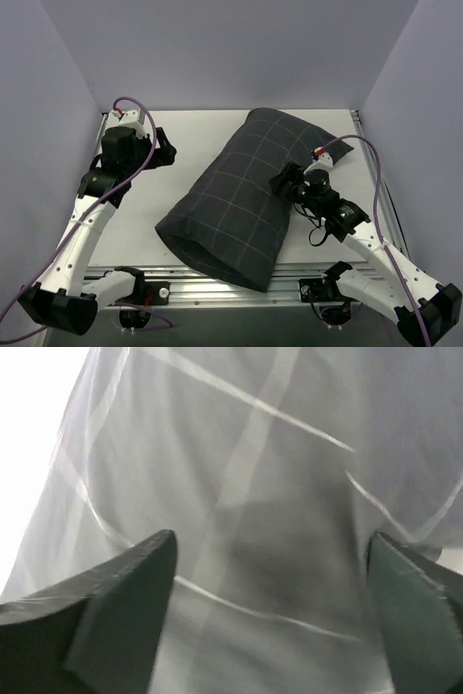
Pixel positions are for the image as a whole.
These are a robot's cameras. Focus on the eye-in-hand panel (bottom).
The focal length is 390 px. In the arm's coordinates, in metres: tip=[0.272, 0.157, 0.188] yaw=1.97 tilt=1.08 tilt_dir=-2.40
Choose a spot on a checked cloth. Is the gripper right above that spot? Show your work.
Checked cloth: at (303, 396)
Where the gripper would land: (286, 532)
Error right in the picture: about 0.012 m
Error up in the picture: about 0.055 m
Picture right, in the arm's axes = (cos(yaw), sin(yaw)) = (cos(1.97), sin(1.97)) = (-0.389, 0.921)
Picture up, in the arm's axes = (-sin(yaw), cos(yaw)) = (-0.921, -0.389)
Move = error right * picture right + error up * picture up = 0.012 * (-0.389, 0.921) + 0.055 * (-0.921, -0.389) = (-0.055, -0.010) m
Target = tip + move = (0.272, 0.157) + (-0.055, -0.010) = (0.217, 0.147) m
Length of the move = sqrt((-0.055)^2 + (-0.010)^2) = 0.056 m
Lined up (within 0.02 m)? 0.056 >= 0.02, so no
